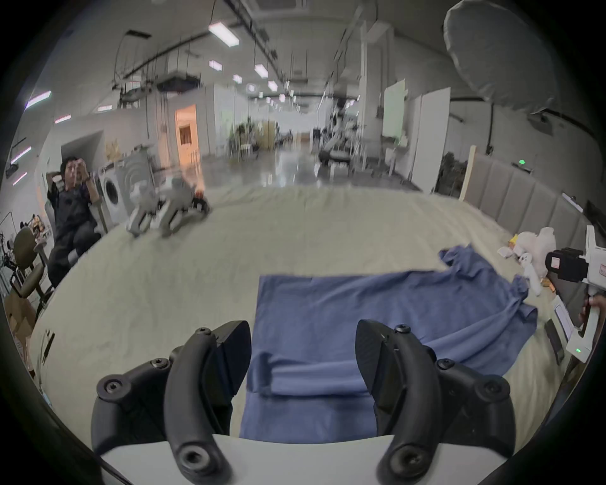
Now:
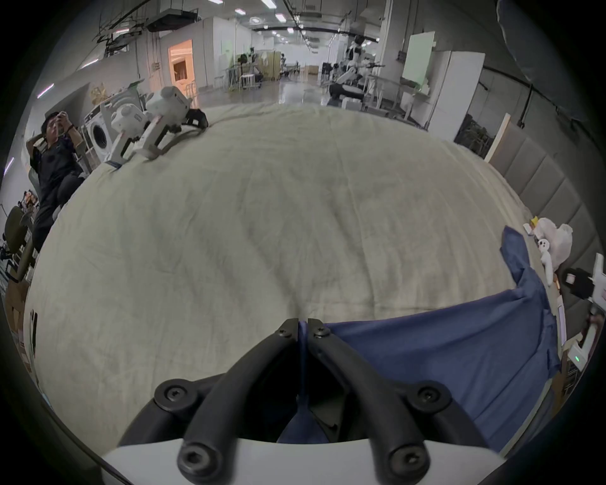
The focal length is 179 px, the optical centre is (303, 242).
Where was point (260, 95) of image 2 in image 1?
[257, 166]
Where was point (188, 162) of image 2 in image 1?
[195, 246]
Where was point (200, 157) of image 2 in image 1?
[204, 242]
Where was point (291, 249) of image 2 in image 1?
[261, 313]
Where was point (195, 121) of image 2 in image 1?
[199, 205]
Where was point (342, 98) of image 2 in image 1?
[330, 164]
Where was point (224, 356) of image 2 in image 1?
hidden
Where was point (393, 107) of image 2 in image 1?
[378, 164]
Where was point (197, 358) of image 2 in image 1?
hidden
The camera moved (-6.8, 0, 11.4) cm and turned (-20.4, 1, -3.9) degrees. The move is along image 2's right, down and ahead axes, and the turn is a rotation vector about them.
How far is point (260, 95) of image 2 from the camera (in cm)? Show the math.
Same point in image 1: (257, 166)
Lens distortion: too large to triangulate
Estimated depth ≈ 294.6 cm
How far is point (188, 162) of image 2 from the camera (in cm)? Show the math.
Same point in image 1: (195, 246)
Lens distortion: too large to triangulate
Estimated depth ≈ 29.7 cm
